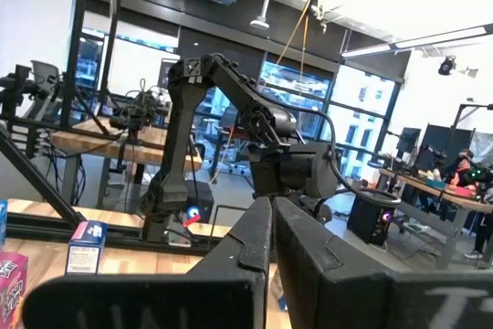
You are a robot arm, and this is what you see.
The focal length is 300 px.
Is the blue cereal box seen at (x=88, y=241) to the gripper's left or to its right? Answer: left
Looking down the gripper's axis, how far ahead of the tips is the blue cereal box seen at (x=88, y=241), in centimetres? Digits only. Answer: 26.5
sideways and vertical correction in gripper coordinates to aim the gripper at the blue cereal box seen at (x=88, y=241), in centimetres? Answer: 24.6 left, 20.2 down
